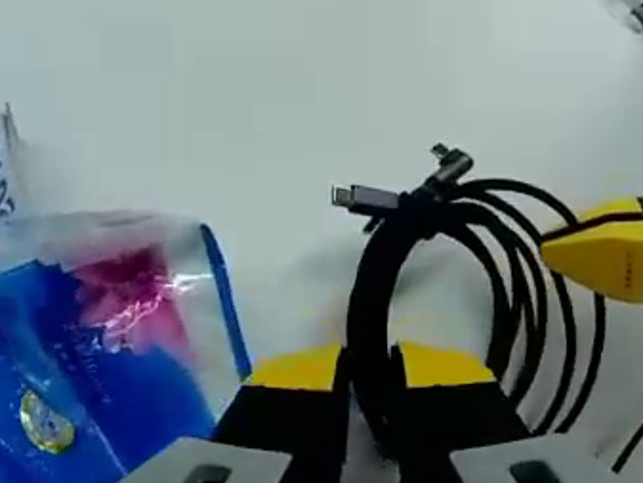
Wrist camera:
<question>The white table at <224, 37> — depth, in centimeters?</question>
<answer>20.4 centimeters</answer>
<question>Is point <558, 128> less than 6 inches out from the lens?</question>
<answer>no</answer>
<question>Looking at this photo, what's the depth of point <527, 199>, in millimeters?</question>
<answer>221 millimeters</answer>
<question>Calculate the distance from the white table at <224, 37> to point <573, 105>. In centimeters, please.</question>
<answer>31.8 centimeters</answer>
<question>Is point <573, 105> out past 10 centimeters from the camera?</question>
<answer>yes</answer>
